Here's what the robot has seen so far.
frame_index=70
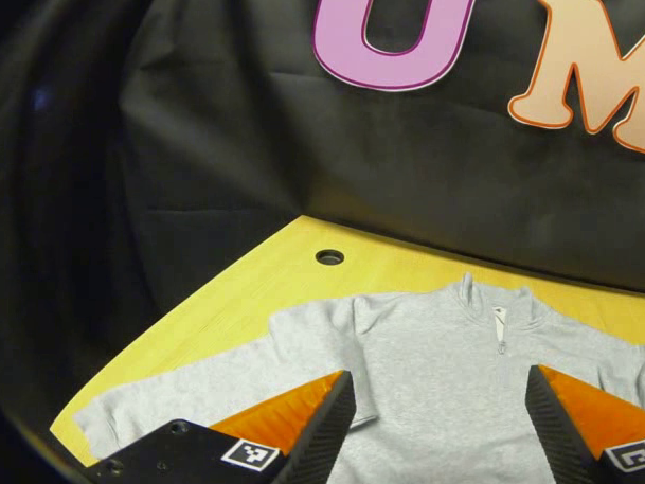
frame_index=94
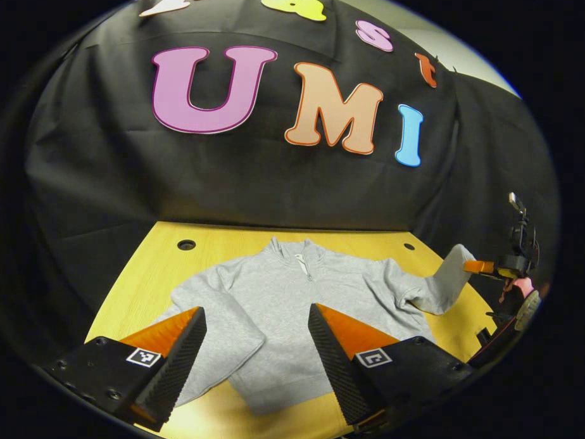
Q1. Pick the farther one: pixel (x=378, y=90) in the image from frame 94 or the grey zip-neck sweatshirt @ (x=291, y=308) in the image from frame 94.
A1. pixel (x=378, y=90) in the image from frame 94

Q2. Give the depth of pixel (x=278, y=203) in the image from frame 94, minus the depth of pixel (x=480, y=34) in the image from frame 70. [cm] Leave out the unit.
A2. 22.3

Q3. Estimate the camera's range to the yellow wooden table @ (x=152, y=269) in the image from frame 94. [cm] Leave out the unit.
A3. 37.1

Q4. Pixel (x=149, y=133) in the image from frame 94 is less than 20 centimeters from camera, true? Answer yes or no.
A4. no

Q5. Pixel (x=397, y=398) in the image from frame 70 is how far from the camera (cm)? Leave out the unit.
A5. 32.4

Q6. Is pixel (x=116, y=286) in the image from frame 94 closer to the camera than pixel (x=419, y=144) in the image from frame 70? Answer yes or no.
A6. yes

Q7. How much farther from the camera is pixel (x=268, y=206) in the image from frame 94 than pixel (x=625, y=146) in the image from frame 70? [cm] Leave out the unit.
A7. 25.3

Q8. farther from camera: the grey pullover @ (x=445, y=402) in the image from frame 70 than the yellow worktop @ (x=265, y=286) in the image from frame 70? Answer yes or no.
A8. no

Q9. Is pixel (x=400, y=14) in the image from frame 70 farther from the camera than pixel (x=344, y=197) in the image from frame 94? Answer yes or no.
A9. no

